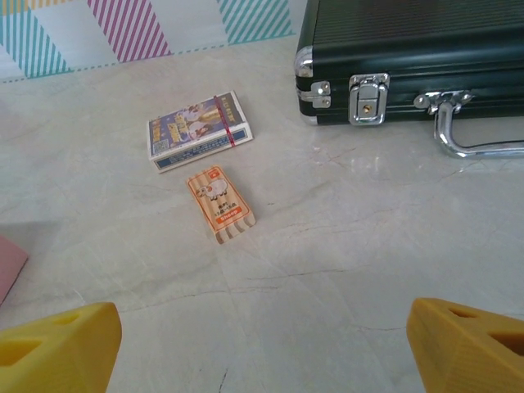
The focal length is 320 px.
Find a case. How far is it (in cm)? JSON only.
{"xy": [377, 61], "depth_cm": 21.1}
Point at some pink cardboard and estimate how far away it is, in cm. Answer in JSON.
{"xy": [13, 257], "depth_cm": 24.3}
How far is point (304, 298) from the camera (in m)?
0.182
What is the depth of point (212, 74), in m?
0.372
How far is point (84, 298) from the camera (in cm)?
21.3
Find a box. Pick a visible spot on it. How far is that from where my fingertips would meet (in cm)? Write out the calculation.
Where the fingertips would meet: pixel (263, 318), depth ~ 9.3 cm
Box: pixel (208, 127), depth ~ 27.5 cm
Ahead = object depth - fingertip depth = 27.5 - 9.3 = 18.2 cm
Right of the fingertips ~ -4.4 cm
Down from the fingertips ~ -9.5 cm
Straight-line distance = sqrt(ahead**2 + right**2 + down**2) = sqrt(18.2**2 + (-4.4)**2 + (-9.5)**2) = 21.0 cm
